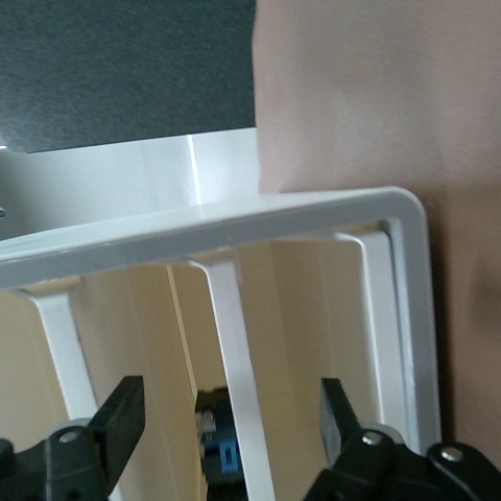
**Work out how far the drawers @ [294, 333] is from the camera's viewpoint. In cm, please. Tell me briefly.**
20.0 cm from the camera.

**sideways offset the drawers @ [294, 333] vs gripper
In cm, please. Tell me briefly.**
Looks like 2.9 cm right.

